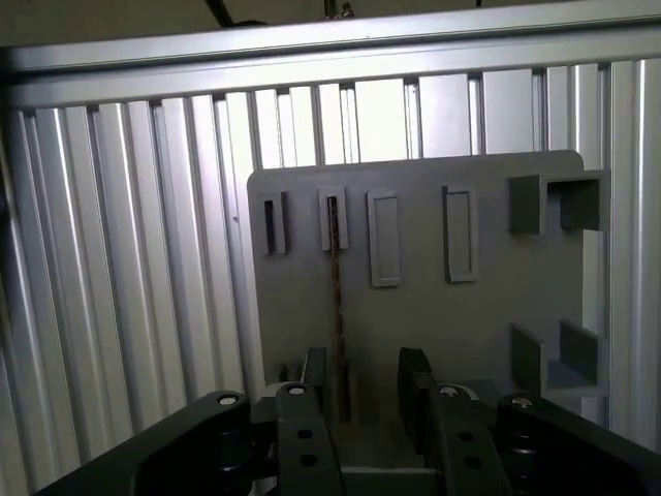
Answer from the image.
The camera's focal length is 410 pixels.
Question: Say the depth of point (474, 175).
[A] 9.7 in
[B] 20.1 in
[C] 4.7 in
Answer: [A] 9.7 in

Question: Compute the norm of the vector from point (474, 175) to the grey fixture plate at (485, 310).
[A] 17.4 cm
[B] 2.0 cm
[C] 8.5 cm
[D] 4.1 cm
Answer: [C] 8.5 cm

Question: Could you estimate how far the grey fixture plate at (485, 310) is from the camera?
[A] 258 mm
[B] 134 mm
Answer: [A] 258 mm

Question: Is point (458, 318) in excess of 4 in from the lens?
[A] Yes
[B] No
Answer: [A] Yes

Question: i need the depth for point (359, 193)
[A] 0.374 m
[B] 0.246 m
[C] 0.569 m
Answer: [B] 0.246 m

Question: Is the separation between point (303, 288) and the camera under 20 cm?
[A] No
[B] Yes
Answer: [A] No

